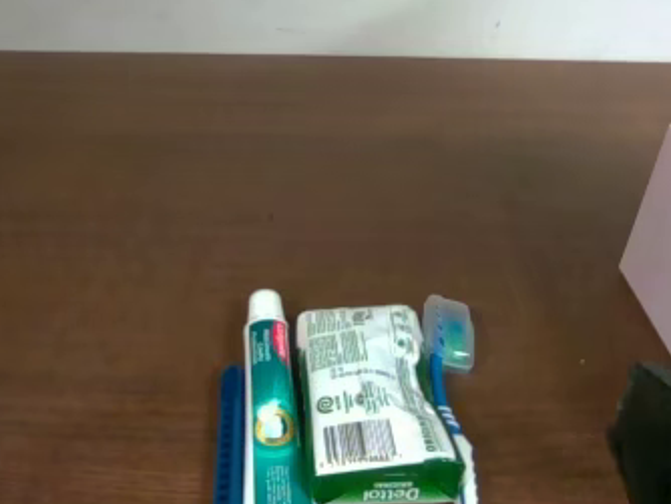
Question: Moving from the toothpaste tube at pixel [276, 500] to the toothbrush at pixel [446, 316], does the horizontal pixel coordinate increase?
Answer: Yes

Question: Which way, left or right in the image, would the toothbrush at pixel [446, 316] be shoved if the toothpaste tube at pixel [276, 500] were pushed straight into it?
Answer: Right

